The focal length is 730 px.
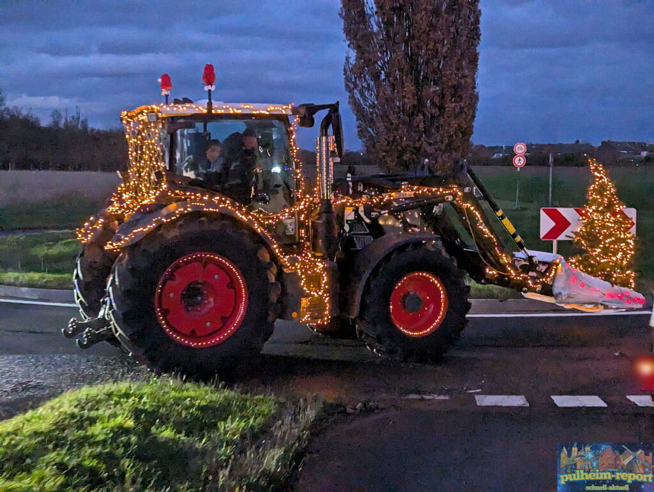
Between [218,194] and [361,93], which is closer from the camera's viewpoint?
[218,194]

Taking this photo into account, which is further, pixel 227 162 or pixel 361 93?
pixel 361 93

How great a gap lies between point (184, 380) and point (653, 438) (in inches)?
143

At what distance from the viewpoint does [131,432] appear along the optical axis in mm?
4395

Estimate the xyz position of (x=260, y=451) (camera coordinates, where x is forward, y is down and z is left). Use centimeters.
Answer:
(452, 127, 41)

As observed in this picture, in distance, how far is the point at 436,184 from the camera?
808 cm

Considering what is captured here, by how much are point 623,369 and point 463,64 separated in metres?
7.50

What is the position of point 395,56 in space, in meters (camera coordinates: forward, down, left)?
(12.95, -3.37, -1.22)

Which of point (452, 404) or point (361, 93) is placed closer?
point (452, 404)

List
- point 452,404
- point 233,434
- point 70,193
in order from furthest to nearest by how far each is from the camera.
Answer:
1. point 70,193
2. point 452,404
3. point 233,434

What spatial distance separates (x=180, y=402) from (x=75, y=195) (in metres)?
22.2

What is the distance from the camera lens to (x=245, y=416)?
5.16 m

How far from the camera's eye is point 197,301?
6.50 metres

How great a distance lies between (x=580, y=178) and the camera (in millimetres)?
37125

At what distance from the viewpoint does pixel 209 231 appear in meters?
6.38

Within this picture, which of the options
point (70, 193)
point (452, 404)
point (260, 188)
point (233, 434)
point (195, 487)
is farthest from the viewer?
point (70, 193)

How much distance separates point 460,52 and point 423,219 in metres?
5.77

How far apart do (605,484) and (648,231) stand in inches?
873

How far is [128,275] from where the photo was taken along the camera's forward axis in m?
6.09

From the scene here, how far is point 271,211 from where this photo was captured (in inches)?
282

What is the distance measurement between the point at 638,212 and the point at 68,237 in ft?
71.6

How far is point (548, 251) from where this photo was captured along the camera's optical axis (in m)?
20.2

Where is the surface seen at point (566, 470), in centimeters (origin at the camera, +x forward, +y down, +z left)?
(378, 117, -124)
